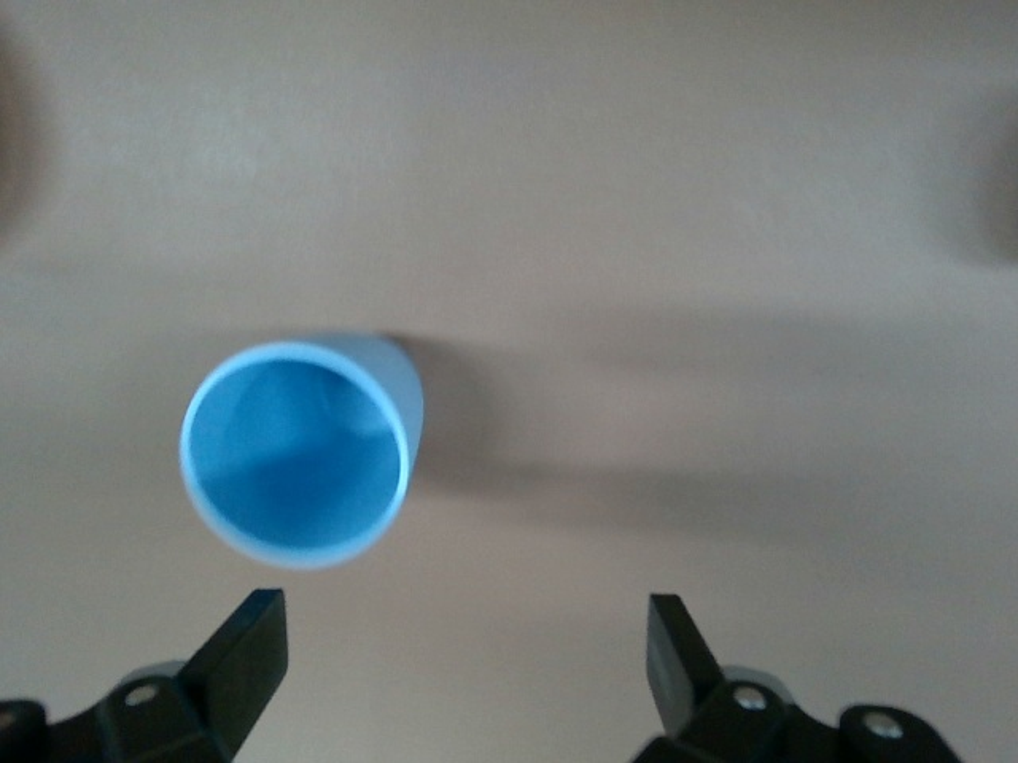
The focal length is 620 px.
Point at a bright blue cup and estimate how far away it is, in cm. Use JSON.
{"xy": [303, 429], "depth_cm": 28.7}
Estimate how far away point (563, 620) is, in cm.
34.3
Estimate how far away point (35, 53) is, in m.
0.274
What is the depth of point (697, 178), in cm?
28.5
